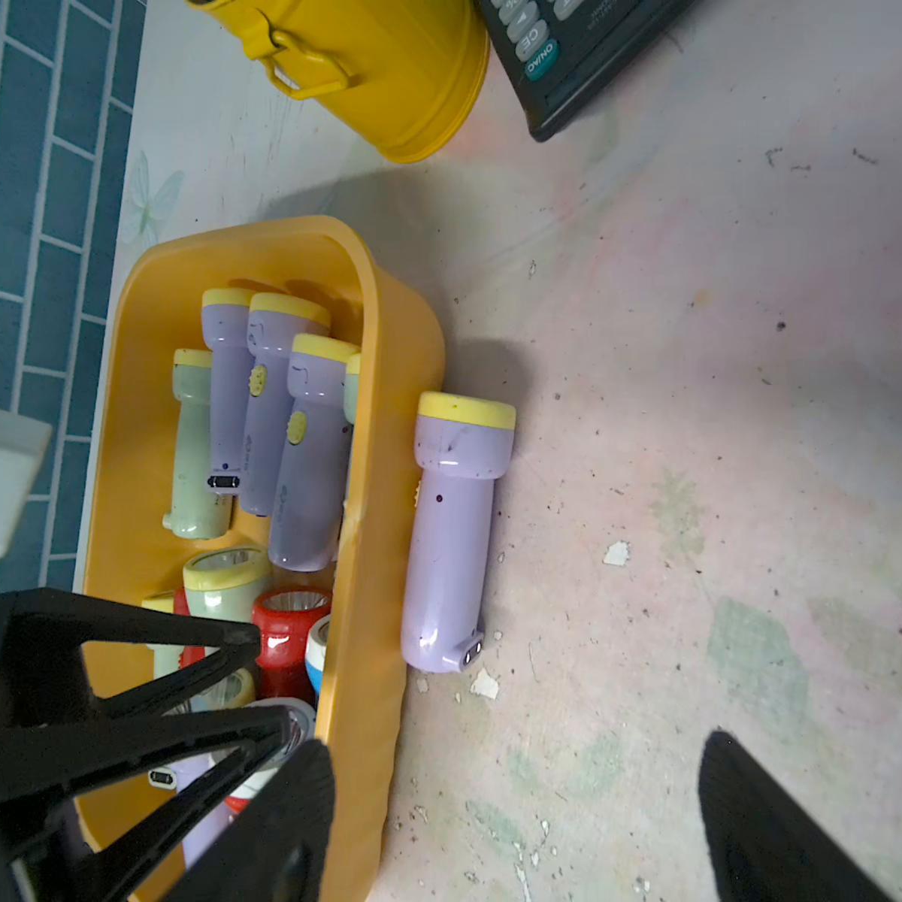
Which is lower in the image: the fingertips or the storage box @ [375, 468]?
The fingertips are lower in the image.
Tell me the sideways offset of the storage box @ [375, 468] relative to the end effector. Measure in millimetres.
55 mm to the left to line up with the storage box @ [375, 468].
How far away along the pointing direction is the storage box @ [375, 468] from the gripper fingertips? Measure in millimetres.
127 mm more.
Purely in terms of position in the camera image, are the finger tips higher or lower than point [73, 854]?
In the camera image, the finger tips appear higher than point [73, 854].
